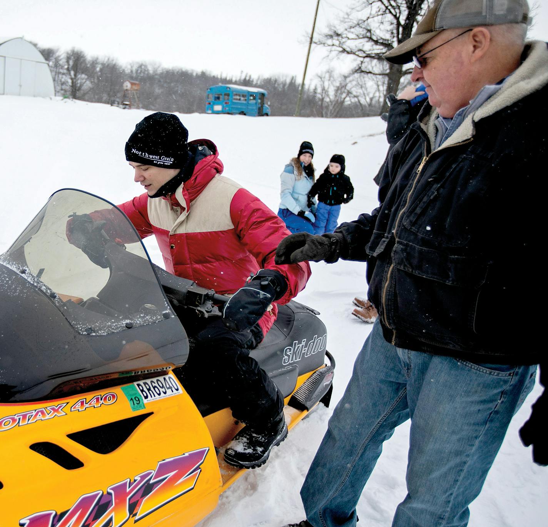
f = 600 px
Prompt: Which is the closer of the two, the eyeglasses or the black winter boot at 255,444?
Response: The eyeglasses are in front.

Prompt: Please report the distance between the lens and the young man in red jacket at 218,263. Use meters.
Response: About 2.08 m.

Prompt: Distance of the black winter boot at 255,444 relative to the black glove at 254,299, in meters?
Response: Approximately 0.60 m.

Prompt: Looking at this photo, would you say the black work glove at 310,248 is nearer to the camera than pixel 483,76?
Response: no

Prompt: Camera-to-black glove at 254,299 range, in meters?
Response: 1.69 m from the camera.

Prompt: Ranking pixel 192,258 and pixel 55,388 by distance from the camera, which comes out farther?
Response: Pixel 192,258 lies farther out.

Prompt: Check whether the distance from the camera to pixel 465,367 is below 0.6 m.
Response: no

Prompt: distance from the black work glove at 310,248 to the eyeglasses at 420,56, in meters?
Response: About 0.60 m, straight-line.

